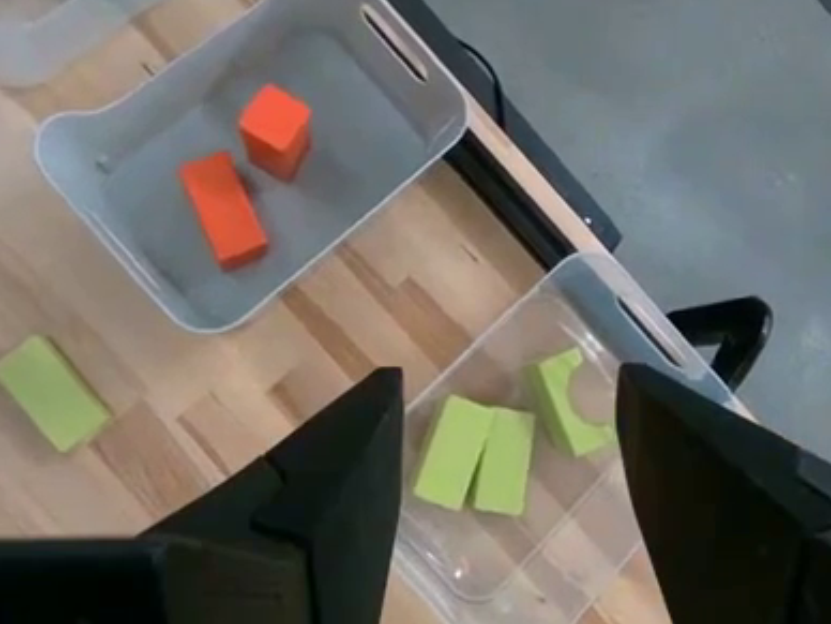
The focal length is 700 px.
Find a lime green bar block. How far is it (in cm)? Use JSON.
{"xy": [35, 372], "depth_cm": 38.6}
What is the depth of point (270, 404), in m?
0.424
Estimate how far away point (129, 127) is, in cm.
40.5
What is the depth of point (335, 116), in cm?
46.0
